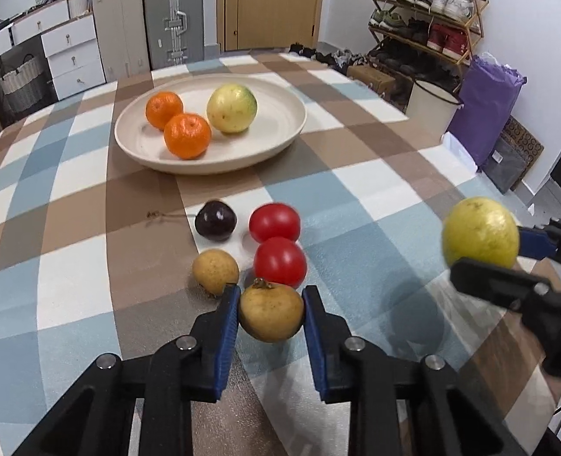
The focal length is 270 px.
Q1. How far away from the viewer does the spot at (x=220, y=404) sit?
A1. 5.6 in

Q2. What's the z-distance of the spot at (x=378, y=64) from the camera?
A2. 65.3 in

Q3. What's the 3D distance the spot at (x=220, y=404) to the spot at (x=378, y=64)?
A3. 85.5 in

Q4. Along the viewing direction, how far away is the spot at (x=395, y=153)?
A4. 13.3 in

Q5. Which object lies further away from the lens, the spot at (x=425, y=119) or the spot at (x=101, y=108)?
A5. The spot at (x=425, y=119)

